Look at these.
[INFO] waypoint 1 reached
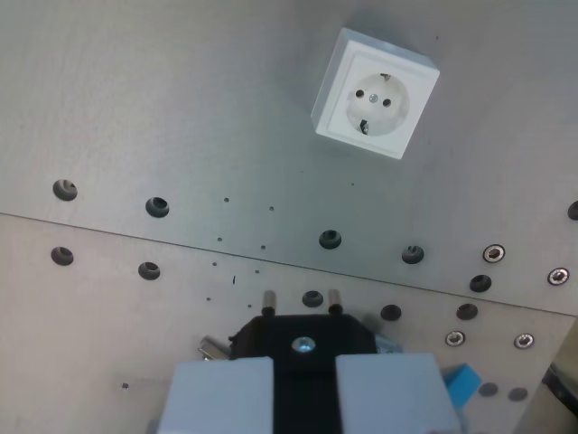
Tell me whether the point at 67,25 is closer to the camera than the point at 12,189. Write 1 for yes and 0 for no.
1

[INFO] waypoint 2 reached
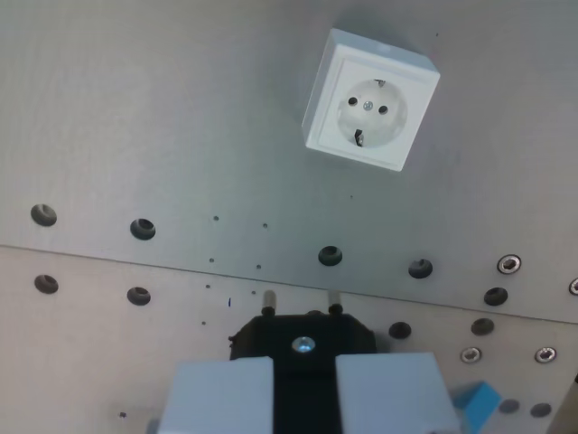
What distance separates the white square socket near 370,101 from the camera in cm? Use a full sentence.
The image puts the white square socket near 370,101 at a depth of 32.3 centimetres.

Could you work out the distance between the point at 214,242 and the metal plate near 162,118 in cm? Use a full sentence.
A string stretched from the point at 214,242 to the metal plate near 162,118 would measure 9.8 centimetres.

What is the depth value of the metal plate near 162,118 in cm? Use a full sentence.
The distance between the lens and the metal plate near 162,118 is 36.4 centimetres.

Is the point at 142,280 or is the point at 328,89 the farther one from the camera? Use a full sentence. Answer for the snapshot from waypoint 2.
Of the point at 142,280 and the point at 328,89, the one sitting further away is the point at 142,280.

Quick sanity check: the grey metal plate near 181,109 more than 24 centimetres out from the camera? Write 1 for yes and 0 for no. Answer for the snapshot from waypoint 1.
1

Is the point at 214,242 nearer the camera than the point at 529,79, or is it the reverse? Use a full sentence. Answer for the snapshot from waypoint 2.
The point at 214,242 and the point at 529,79 differ in depth, and the closer of them is the point at 529,79.

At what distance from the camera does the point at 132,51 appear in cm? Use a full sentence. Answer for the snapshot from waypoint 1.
The point at 132,51 sits 37.8 centimetres from the camera.

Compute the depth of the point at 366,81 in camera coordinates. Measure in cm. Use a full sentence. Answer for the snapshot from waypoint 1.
The depth of the point at 366,81 is 35.0 centimetres.

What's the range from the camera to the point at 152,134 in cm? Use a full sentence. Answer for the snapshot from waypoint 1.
The point at 152,134 appears at a camera distance of 40.6 centimetres.

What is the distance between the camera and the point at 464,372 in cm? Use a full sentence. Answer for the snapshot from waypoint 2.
The distance between the camera and the point at 464,372 comes out to 46.8 centimetres.

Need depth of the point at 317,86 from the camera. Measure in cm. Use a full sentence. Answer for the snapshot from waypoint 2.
The image puts the point at 317,86 at a depth of 33.3 centimetres.

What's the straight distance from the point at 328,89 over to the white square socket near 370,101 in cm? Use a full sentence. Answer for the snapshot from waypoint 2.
From the point at 328,89 to the white square socket near 370,101 it is 3.2 centimetres.

